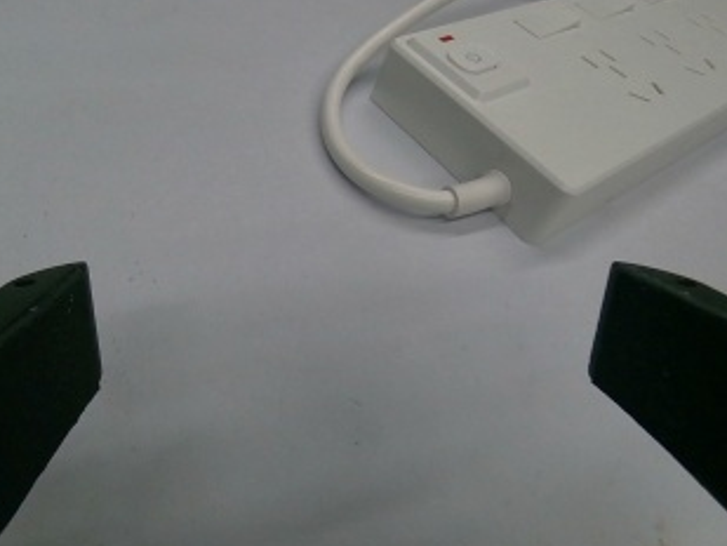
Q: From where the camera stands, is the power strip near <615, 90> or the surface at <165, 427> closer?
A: surface at <165, 427>
